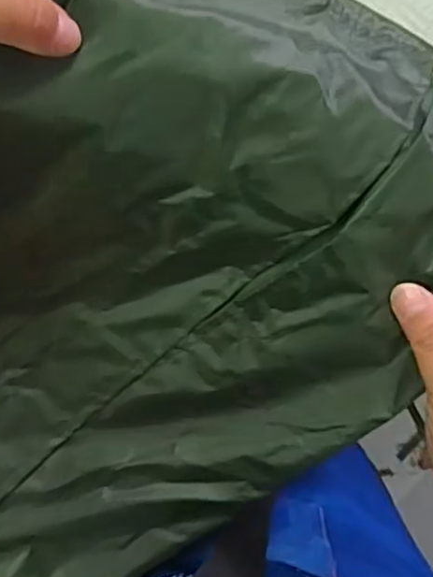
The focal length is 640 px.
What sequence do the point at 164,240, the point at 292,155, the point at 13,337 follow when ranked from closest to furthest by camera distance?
1. the point at 292,155
2. the point at 164,240
3. the point at 13,337

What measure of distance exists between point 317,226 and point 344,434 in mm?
106

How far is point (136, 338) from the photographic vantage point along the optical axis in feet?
1.055

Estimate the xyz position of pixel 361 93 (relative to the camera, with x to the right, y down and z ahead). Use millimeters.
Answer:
(58, -79, 254)

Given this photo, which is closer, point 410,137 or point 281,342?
point 410,137

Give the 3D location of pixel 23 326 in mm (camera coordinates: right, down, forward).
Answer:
(-102, 19, 332)

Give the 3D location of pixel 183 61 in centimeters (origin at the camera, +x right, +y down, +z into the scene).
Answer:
(-1.2, -8.6, 23.4)

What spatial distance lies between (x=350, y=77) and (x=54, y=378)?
0.211 metres

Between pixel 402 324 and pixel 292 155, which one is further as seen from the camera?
pixel 402 324

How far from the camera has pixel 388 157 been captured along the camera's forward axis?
261 millimetres

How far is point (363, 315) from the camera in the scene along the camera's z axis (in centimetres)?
28.8

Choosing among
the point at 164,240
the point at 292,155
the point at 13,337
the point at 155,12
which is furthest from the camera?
the point at 13,337

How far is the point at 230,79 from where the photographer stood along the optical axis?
0.783ft

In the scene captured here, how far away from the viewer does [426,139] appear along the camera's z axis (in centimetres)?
26.4

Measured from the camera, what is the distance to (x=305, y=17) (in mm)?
264

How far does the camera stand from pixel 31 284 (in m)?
0.318

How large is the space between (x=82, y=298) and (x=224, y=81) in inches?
5.41

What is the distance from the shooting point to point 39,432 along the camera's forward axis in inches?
13.50

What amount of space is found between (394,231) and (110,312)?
14.3 cm

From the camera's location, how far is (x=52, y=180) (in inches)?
10.55

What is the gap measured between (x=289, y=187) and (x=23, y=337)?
165 millimetres

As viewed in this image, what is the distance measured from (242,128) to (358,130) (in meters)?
0.048

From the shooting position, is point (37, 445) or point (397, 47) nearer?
point (397, 47)
